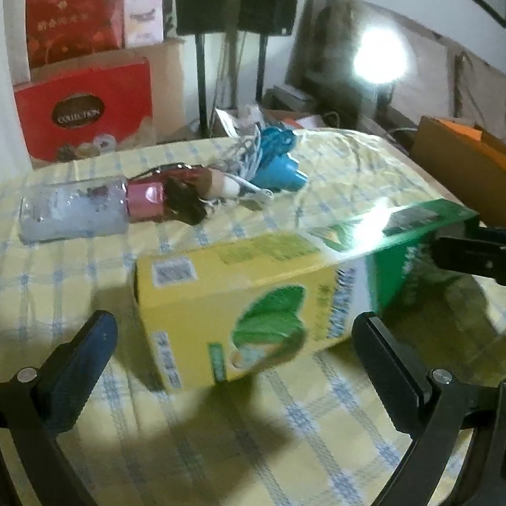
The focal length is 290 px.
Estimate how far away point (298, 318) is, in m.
0.12
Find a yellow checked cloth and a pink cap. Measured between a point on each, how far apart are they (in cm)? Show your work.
Yellow checked cloth: pixel (289, 450), depth ≈ 11.2 cm
Pink cap: pixel (145, 197), depth ≈ 21.5 cm
Offset in the image plane ≈ 16.5 cm
Depth offset = 21.5 - 11.2 = 10.3 cm
Distance = √(offset in the image plane² + depth offset²) = √(16.5² + 10.3²) = 19.5 cm
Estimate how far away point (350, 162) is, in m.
0.33
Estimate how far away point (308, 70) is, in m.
0.98
